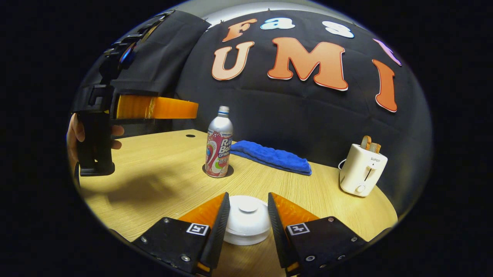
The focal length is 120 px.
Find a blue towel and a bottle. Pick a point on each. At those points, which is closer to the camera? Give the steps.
Blue towel: at (281, 160), depth ≈ 46.1 cm
Bottle: at (220, 131), depth ≈ 27.0 cm
Depths: 27.0 < 46.1
Answer: bottle
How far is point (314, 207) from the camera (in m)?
0.224
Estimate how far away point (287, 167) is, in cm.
43.1
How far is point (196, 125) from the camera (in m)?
0.851
